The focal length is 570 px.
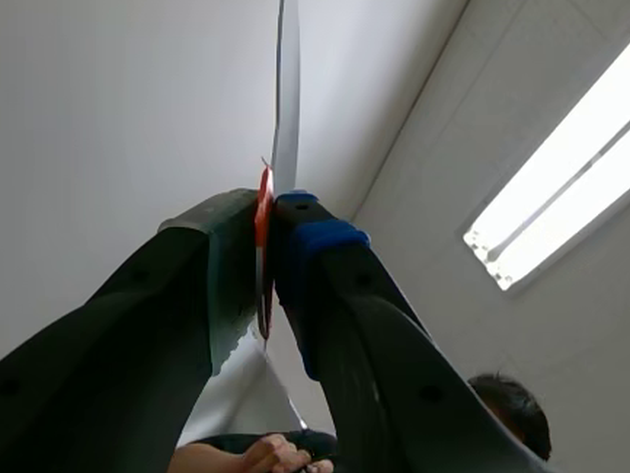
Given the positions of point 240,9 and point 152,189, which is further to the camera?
point 152,189

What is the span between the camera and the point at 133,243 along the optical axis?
1.830 m

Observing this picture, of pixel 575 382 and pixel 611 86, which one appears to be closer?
pixel 611 86

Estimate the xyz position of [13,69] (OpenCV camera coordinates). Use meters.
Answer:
(-0.602, -0.334, 1.113)

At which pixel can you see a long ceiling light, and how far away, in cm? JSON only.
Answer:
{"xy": [619, 128], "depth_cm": 150.2}

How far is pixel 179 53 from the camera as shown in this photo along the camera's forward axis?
1.302m

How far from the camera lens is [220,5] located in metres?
1.248

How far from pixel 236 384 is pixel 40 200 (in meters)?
1.692

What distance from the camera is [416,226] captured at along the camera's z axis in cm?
231.9

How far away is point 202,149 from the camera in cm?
163.4

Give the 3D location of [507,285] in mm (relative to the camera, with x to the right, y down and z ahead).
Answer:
(691, 177, 2057)

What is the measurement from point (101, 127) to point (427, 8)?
0.992 metres

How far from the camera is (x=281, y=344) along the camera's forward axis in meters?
2.580

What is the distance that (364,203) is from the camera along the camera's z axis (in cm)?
253.8

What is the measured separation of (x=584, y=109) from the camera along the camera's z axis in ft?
5.121

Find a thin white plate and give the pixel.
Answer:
(287, 85)

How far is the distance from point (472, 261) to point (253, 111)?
3.399 feet

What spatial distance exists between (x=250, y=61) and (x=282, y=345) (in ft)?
4.799

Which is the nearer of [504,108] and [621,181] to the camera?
[621,181]
